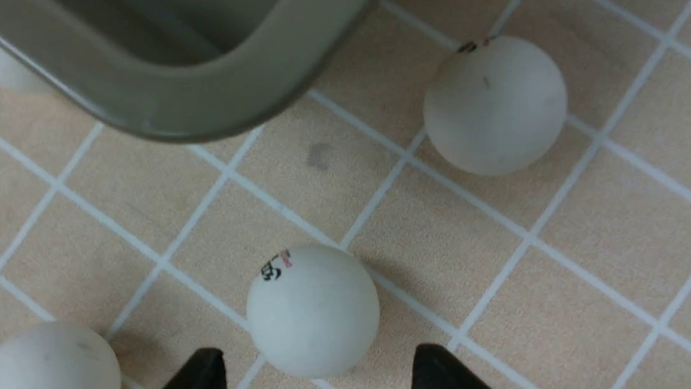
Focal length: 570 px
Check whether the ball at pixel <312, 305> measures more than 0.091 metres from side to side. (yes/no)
no

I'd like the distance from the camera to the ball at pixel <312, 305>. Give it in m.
0.159 metres

